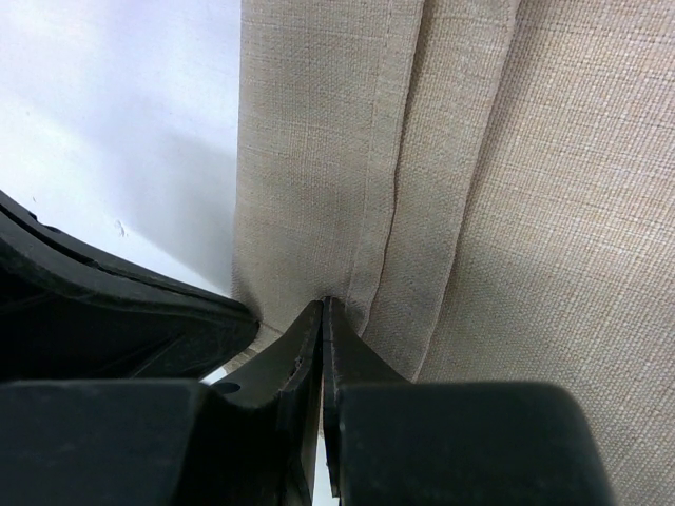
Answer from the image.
depth to point (605, 362) - 0.11 m
camera range to point (269, 121) - 0.14 m
camera depth of point (409, 89) - 0.11 m
range to point (134, 193) - 0.19 m
distant one of point (482, 280), point (65, 166) - point (65, 166)
point (410, 463) distance from viewpoint - 0.03 m
point (482, 280) to point (134, 193) dist - 0.16 m
distance from point (605, 362) to point (410, 463) - 0.10 m
